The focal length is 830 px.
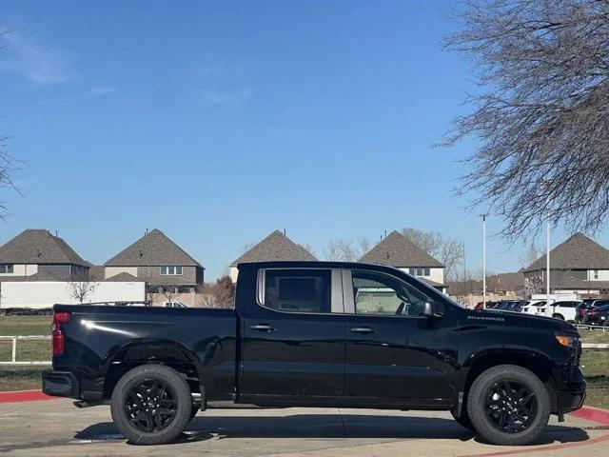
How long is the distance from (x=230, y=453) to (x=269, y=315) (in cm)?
146

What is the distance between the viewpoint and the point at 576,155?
12.0m

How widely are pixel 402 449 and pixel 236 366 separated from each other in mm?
1901

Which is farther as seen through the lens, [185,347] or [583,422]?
[583,422]

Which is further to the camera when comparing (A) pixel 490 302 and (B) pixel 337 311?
(A) pixel 490 302

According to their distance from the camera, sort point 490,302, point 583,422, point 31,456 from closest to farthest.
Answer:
point 31,456 → point 583,422 → point 490,302

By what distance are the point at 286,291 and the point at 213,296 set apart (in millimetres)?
36255

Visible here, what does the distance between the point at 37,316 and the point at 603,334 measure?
4820 cm

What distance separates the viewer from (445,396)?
8609 mm

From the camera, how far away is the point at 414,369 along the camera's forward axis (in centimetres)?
855

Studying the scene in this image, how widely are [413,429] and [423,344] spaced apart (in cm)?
179

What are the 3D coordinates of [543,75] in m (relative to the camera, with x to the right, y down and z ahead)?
(3.55, -2.27, 12.26)

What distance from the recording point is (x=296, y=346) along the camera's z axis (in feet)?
28.1

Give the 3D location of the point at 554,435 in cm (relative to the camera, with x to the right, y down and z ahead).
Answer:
(286, 237, 946)

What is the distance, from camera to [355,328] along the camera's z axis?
339 inches

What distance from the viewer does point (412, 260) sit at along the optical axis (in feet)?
259

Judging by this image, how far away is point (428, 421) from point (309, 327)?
3.05 meters

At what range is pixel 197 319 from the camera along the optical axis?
8695mm

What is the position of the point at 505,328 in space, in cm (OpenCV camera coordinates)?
(212, 106, 870)

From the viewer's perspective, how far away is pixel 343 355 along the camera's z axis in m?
8.56

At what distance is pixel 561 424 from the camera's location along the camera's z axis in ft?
34.2

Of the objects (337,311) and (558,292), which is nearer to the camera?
(337,311)

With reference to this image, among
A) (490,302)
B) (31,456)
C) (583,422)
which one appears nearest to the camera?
(31,456)
